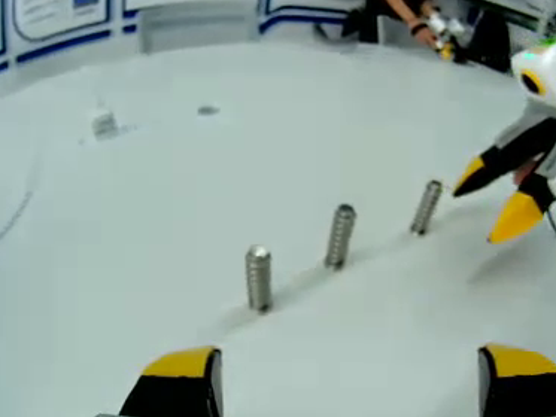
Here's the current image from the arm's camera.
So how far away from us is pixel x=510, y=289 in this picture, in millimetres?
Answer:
221 millimetres.
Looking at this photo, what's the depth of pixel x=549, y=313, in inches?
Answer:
7.7 inches from the camera.
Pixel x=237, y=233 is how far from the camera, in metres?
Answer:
Somewhere near 0.277 metres.
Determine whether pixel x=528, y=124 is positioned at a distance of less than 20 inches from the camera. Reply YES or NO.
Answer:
YES
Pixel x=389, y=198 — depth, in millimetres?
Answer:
Looks like 323 millimetres.
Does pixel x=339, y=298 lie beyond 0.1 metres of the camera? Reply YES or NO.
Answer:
YES
